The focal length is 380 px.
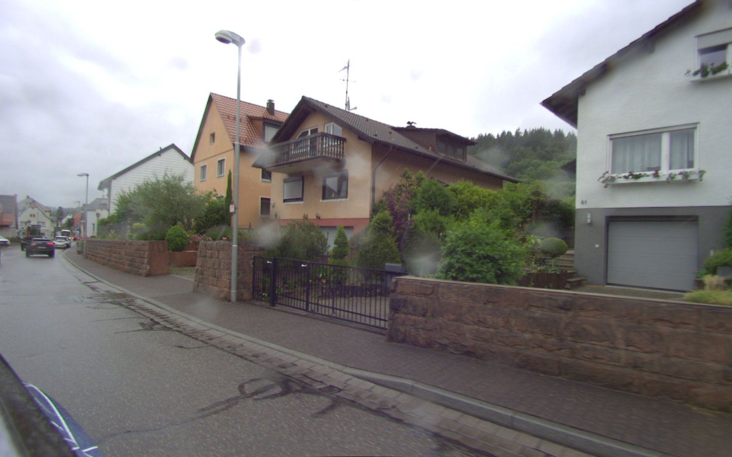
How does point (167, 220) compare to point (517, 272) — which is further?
point (167, 220)

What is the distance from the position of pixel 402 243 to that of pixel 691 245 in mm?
8034

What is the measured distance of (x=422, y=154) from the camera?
18222mm

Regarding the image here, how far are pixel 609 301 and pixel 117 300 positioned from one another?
39.5ft

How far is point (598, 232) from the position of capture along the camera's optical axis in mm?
11888

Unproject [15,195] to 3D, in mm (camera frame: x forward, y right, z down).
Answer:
(65920, -59710, -5268)

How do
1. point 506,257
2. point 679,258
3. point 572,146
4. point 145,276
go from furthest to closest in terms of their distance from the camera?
point 145,276 > point 572,146 > point 679,258 > point 506,257

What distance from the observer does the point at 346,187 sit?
18194 mm

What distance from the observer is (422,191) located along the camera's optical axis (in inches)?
587

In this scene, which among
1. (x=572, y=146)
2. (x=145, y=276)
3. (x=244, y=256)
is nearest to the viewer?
(x=244, y=256)

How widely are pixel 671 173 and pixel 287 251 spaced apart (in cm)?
1078

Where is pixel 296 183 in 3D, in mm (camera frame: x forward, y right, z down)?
(21363, -3577, -2402)

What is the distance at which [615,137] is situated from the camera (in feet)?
39.0

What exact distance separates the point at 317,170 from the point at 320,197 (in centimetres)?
144

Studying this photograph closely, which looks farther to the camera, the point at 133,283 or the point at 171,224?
the point at 171,224

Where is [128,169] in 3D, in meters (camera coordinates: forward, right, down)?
(39.59, -24.10, -5.87)

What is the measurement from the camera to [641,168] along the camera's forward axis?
37.6 ft

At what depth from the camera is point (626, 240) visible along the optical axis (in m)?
11.7

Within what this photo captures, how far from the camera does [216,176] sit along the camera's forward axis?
30028 mm

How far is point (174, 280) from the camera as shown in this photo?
13.6 metres

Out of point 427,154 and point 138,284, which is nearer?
point 138,284

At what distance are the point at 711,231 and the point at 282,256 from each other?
37.4 ft

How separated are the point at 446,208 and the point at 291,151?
8730 millimetres
